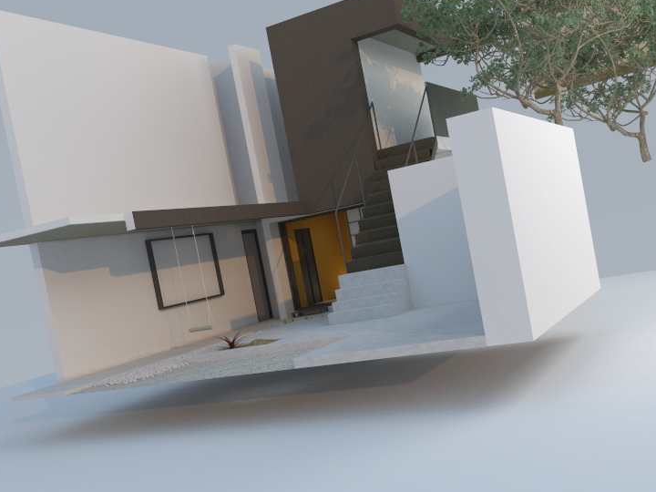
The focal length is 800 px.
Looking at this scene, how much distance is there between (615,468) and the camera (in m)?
5.60

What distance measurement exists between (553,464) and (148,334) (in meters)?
9.64

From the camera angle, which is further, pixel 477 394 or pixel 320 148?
pixel 320 148

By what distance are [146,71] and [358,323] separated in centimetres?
689

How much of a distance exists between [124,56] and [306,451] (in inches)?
383

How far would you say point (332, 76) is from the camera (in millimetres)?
15591

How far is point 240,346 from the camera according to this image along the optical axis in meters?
12.3

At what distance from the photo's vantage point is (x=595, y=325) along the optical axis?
12.4 meters

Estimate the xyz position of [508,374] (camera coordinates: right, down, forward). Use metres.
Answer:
(2.24, 1.58, 9.85)

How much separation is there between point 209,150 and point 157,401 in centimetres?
581

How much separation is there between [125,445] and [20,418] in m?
5.34

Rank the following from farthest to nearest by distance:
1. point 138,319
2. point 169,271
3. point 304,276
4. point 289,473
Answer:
point 304,276 → point 169,271 → point 138,319 → point 289,473

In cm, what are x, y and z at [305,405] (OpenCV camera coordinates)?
(-29, 207, 1032)

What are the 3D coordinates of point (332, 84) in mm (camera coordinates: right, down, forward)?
(82, -3092, 15602)

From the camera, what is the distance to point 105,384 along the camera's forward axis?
1125cm

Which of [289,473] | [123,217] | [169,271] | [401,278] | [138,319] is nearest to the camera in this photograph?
[289,473]

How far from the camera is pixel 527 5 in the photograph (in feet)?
42.3

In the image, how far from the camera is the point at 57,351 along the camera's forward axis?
12.5m

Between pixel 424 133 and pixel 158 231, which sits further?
pixel 424 133

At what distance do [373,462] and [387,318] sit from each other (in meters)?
5.16

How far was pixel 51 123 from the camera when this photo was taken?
13.2 metres

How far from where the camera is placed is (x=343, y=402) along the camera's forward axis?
10.1 m

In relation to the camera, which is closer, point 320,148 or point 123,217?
point 123,217
